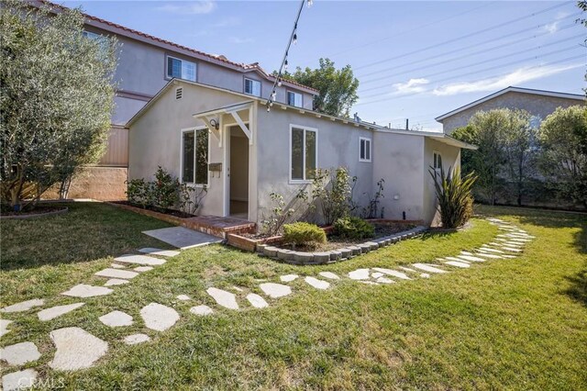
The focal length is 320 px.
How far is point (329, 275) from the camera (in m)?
5.203
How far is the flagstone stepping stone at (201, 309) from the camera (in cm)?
361.3
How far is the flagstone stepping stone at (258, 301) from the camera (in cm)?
401.2
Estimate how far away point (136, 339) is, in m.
2.959
